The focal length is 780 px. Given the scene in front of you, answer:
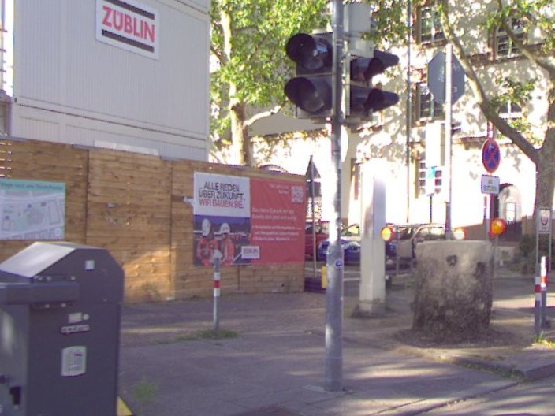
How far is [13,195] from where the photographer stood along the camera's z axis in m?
11.4

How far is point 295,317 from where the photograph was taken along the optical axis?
11597mm

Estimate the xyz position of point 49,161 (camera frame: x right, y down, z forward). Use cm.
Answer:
(-344, -67, 1188)

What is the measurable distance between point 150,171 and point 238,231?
8.79 feet

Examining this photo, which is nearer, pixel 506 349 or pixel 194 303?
pixel 506 349

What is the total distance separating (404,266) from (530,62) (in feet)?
68.6

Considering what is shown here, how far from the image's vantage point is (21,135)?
13000mm

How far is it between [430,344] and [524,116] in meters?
21.9

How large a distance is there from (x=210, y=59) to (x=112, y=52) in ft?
11.6

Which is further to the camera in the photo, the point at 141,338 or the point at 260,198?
the point at 260,198

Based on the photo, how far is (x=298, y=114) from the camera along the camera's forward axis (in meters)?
7.21

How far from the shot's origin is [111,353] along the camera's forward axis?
8.51 m

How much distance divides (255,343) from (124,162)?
5005 mm

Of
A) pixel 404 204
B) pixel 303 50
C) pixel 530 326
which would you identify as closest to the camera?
pixel 303 50

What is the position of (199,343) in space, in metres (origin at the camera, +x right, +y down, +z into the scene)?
(-0.92, 1.56, 9.30)

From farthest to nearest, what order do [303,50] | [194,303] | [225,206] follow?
1. [225,206]
2. [194,303]
3. [303,50]

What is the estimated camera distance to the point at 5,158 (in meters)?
11.3

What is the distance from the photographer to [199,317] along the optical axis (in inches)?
442

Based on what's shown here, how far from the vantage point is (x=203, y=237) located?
48.7 feet

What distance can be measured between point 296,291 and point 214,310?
4834 mm

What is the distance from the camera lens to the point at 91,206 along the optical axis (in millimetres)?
12553

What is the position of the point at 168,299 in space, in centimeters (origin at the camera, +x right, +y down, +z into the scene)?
(-194, 157, 1387)

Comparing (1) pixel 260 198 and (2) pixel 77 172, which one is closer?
(2) pixel 77 172
